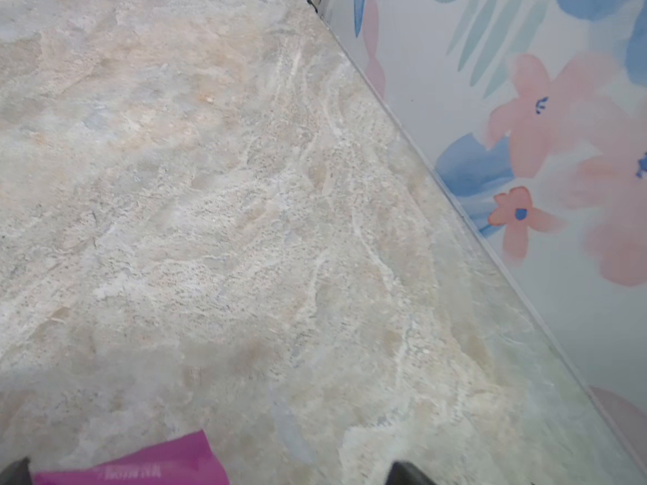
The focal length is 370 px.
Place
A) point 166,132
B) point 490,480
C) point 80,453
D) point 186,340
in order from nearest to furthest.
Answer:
point 80,453, point 186,340, point 490,480, point 166,132

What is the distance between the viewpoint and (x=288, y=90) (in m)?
0.306

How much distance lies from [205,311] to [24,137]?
156 millimetres

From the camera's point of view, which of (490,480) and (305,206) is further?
(305,206)

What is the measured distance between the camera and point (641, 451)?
9.50 inches

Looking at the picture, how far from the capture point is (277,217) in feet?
0.753

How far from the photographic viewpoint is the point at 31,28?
0.818 feet

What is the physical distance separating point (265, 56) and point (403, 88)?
0.116 metres

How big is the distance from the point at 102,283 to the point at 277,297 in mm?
92

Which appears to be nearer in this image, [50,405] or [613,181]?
[50,405]

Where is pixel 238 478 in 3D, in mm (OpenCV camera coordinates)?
(-35, 92, 145)

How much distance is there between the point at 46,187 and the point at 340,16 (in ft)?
1.026

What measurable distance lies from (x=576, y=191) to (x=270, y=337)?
0.617ft

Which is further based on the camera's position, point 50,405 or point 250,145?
point 250,145

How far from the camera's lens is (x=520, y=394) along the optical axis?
0.753ft

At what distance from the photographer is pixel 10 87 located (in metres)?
0.210

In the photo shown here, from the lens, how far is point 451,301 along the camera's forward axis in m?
0.245

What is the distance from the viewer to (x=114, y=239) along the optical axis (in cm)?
18.1

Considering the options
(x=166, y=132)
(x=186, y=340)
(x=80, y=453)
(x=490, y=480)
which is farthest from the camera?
(x=166, y=132)

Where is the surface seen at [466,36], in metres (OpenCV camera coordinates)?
(0.089, -0.127, 0.295)

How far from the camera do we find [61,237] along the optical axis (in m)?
0.170

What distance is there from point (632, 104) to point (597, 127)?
15 millimetres

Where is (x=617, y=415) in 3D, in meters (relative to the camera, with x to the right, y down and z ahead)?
(0.154, 0.091, 0.250)
